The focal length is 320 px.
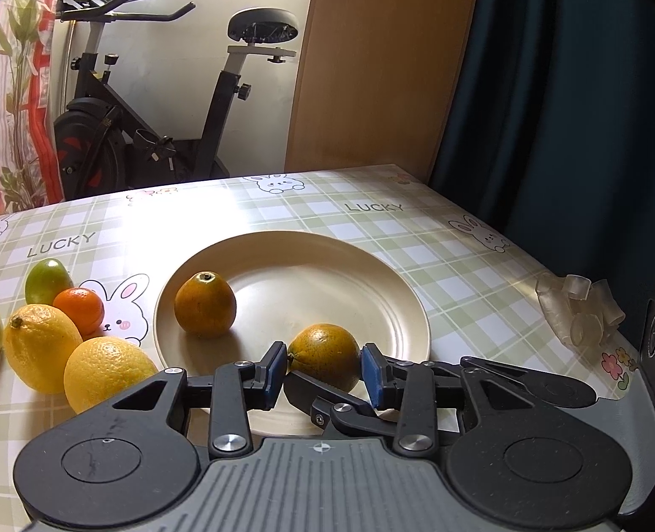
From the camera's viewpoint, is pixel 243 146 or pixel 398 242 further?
pixel 243 146

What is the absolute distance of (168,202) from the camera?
366 millimetres

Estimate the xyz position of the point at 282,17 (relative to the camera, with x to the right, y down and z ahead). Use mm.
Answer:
(-114, -655, 634)

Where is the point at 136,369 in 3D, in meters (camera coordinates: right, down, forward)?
(-0.096, 0.051, 0.131)

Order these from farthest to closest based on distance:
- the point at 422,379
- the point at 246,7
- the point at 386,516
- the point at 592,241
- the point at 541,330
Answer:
the point at 246,7 → the point at 592,241 → the point at 541,330 → the point at 422,379 → the point at 386,516

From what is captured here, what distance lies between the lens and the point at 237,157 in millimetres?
1298

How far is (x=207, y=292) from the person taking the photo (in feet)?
0.63

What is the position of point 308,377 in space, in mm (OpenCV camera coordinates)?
(-9, 51, 139)

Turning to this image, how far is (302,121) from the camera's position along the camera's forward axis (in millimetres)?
588

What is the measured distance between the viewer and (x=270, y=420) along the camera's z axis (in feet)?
0.53

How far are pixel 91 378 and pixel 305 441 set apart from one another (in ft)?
0.42

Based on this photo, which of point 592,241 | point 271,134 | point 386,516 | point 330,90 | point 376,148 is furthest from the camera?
point 271,134

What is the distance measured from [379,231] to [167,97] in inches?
47.30

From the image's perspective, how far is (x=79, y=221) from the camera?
11.87 inches

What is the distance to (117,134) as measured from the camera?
0.86 metres

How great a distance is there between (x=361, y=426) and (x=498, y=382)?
49mm

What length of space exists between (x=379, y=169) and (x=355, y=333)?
445mm

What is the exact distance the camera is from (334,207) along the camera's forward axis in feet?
1.36

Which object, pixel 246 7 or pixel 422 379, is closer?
pixel 422 379

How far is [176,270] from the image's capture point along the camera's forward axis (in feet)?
0.73

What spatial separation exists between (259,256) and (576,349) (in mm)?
343

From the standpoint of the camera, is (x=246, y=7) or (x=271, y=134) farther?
(x=271, y=134)

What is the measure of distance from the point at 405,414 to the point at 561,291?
336 mm
